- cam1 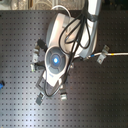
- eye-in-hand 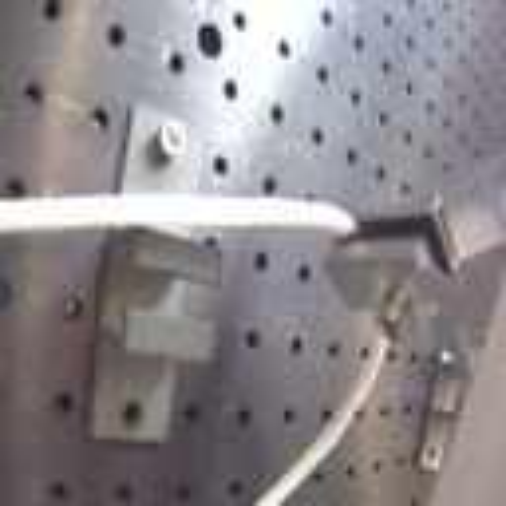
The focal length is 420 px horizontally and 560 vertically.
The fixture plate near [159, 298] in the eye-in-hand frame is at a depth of 14.3 centimetres.
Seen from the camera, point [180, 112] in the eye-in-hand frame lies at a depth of 15.0 centimetres.
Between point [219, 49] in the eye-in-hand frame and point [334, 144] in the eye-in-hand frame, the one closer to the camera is point [219, 49] in the eye-in-hand frame.
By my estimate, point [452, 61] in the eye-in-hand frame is 27.8 centimetres from the camera.
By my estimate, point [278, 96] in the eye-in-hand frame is 17.8 centimetres from the camera.
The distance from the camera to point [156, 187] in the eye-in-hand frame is 14.2 centimetres.
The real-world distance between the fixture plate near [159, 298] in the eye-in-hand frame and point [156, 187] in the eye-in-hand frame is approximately 2.9 centimetres.
